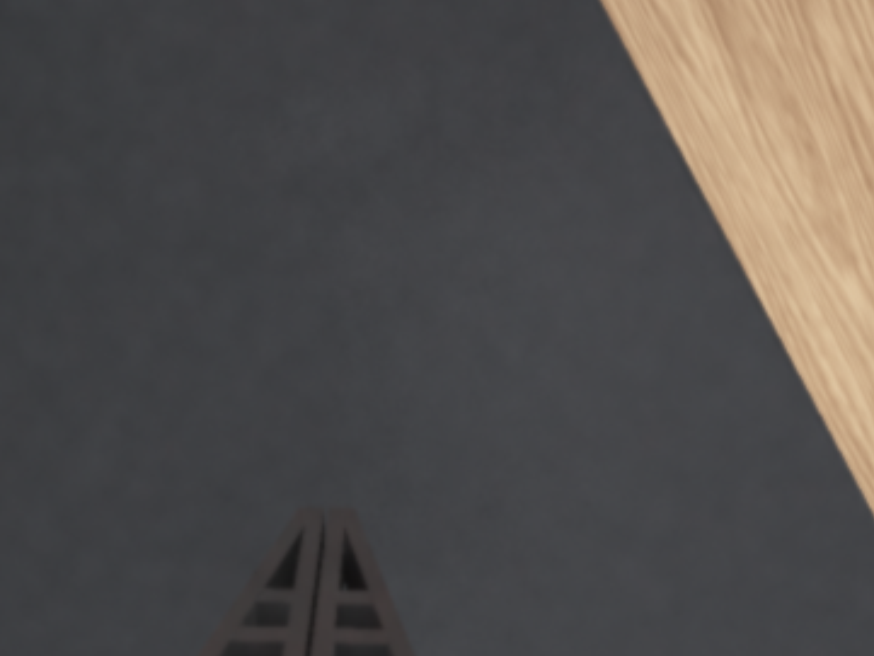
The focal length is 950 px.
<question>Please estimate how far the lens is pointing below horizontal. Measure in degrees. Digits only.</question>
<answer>62</answer>
